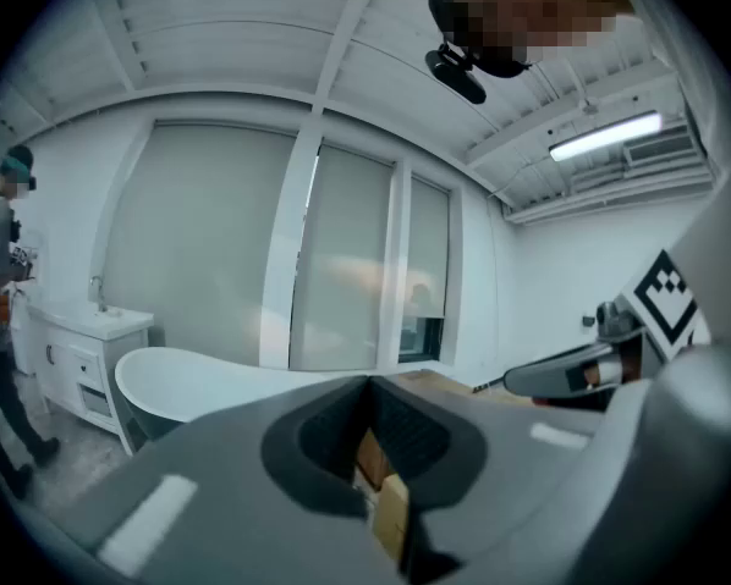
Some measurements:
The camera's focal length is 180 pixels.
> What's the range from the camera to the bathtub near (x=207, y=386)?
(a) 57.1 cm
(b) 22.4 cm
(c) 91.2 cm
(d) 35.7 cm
c
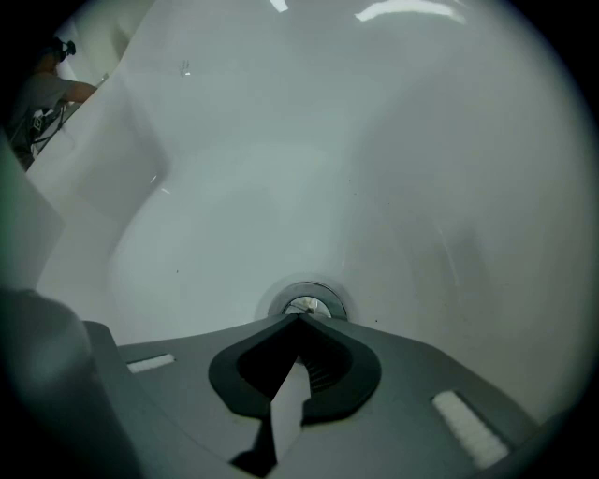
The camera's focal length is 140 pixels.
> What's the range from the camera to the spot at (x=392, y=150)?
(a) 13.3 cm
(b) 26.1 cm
a
